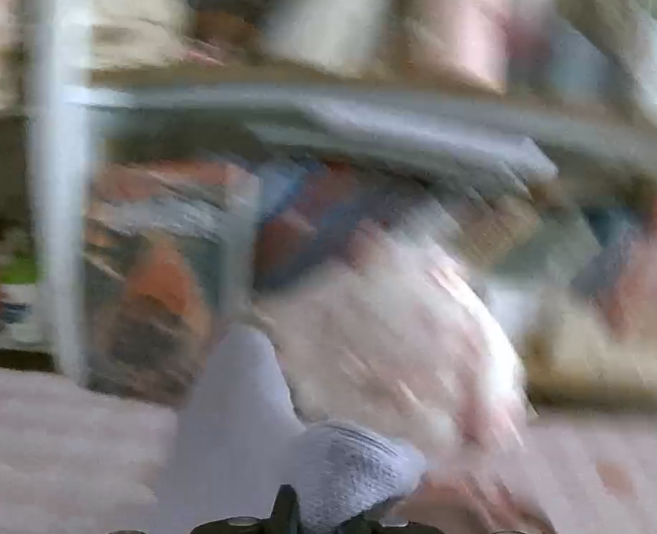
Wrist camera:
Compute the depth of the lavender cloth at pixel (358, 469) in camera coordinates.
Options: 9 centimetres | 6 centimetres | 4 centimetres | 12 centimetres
12 centimetres
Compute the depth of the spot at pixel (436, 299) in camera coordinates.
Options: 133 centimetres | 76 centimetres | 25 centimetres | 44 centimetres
44 centimetres
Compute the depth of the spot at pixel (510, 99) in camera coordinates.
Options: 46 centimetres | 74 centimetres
46 centimetres
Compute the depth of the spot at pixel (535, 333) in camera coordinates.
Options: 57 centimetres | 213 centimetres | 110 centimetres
57 centimetres
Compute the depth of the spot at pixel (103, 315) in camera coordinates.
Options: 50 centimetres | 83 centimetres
50 centimetres
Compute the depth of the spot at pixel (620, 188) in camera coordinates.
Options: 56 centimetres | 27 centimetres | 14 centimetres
56 centimetres
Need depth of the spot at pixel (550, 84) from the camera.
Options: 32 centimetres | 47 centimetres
47 centimetres
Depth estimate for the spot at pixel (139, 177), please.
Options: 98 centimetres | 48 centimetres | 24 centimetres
48 centimetres
